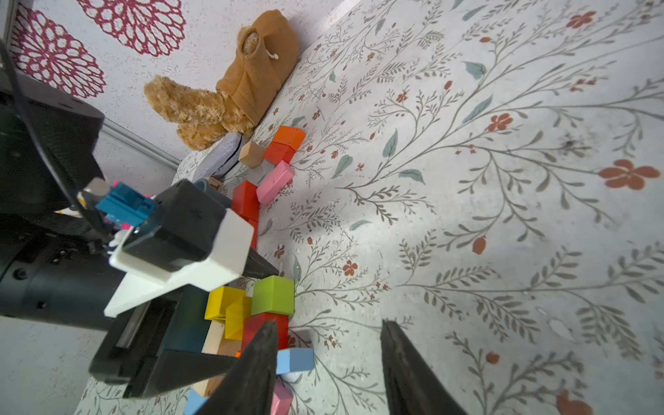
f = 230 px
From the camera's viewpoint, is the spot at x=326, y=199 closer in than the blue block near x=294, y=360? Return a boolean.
False
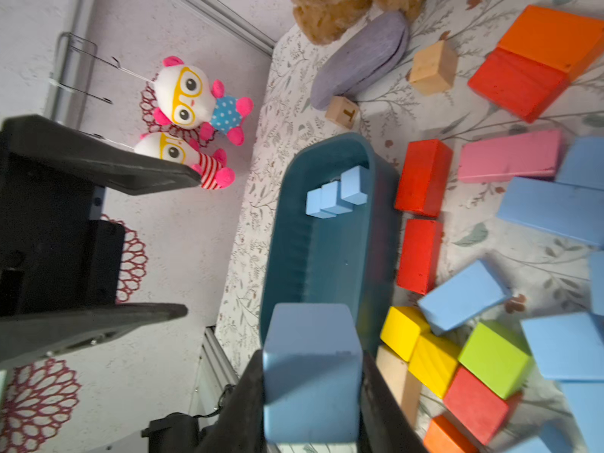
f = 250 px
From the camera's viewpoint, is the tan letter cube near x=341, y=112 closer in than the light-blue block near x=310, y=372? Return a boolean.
False
